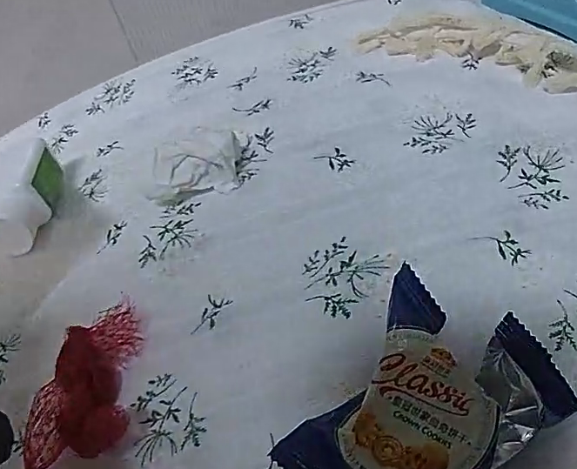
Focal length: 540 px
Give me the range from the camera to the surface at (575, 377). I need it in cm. The depth is 17.7 centimeters.
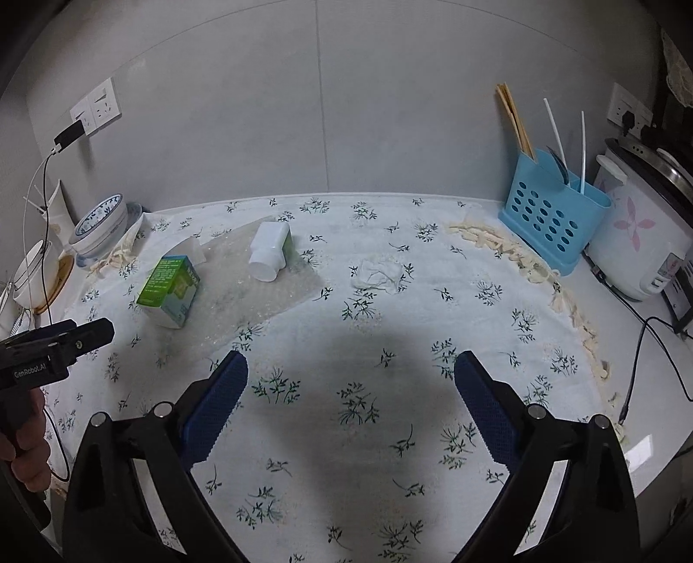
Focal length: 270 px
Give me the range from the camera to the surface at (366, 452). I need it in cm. The depth is 19.3 centimeters.
